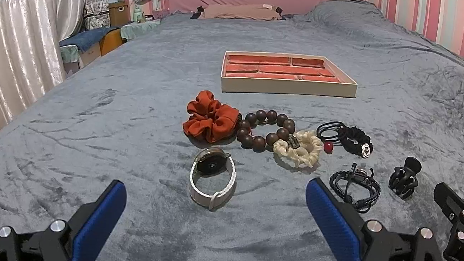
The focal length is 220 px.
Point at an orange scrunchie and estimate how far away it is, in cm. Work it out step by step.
Position in the image: (211, 120)
Edge pixels: (187, 111), (237, 124)
Size in pixels = √((237 - 187)² + (124 - 111)²) = 52 px
Actual size ≈ 8.4 cm
Depth = focal length × actual size / size in pixels = 220 × 8.4 / 52 = 35.5 cm
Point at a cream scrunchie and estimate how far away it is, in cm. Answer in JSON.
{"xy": [298, 154], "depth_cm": 29.5}
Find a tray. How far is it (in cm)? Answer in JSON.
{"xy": [285, 90], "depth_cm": 47.2}
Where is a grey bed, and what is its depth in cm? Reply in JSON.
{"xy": [107, 131], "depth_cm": 36.5}
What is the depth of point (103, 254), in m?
0.17
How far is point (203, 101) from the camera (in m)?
0.34
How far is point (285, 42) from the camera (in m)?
0.94
